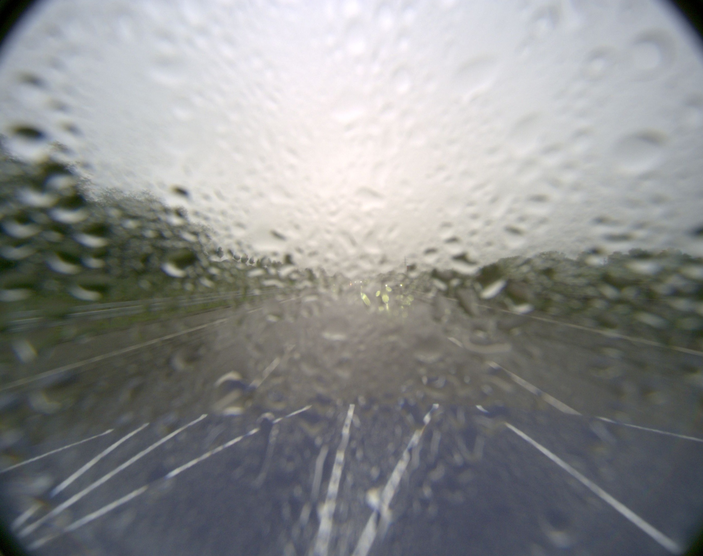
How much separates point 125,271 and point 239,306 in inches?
852

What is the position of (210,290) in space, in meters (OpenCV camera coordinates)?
(-13.49, 0.94, 23.40)

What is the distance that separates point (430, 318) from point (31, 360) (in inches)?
443

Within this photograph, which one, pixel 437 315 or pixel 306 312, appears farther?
pixel 306 312

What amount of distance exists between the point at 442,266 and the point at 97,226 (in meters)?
75.6

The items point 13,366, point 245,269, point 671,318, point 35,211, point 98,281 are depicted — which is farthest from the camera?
point 245,269

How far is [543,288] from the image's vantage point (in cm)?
1019

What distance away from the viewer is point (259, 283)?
36063mm

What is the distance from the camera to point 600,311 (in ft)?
24.6

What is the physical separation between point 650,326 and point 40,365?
1421 centimetres

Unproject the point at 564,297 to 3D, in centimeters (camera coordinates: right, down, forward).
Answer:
(765, 59, 894)

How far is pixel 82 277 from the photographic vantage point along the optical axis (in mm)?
22718

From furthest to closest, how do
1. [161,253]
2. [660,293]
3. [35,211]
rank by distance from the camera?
[161,253] > [35,211] > [660,293]

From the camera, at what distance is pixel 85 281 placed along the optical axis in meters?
21.4

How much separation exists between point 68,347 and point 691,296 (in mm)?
15724

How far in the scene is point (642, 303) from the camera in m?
6.51

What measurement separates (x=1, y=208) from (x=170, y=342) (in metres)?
16.7

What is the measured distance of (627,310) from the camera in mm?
6766

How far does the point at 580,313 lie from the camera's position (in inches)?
317

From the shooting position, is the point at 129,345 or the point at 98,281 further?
the point at 98,281

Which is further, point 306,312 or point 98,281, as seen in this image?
point 98,281

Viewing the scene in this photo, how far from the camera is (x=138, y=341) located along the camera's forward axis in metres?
7.33

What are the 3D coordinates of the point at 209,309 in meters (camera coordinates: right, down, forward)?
(-8.33, 1.68, 14.38)
